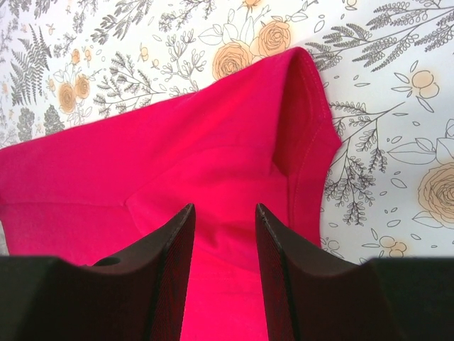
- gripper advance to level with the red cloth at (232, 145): 8 cm
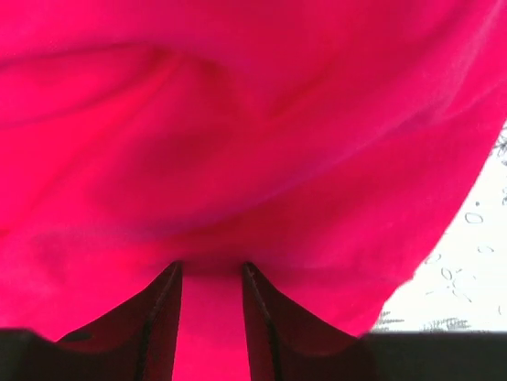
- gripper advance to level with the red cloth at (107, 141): 2 cm
